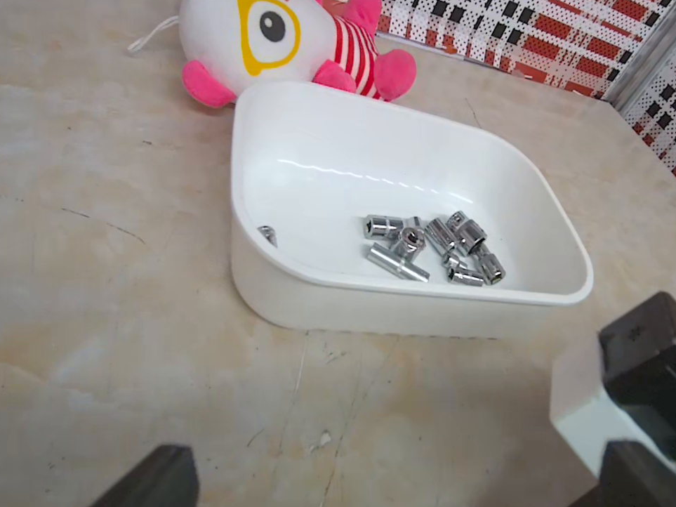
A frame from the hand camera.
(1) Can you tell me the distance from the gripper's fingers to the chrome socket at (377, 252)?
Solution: 24.1 centimetres.
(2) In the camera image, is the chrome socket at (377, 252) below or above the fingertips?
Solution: Above.
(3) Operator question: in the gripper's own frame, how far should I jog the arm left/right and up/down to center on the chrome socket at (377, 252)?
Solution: 1.3 centimetres left, 9.5 centimetres down.
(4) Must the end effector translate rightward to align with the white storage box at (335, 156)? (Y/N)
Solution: N.
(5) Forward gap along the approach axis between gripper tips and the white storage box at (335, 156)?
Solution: 28.6 centimetres.
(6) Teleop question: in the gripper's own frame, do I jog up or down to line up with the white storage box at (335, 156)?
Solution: Down.
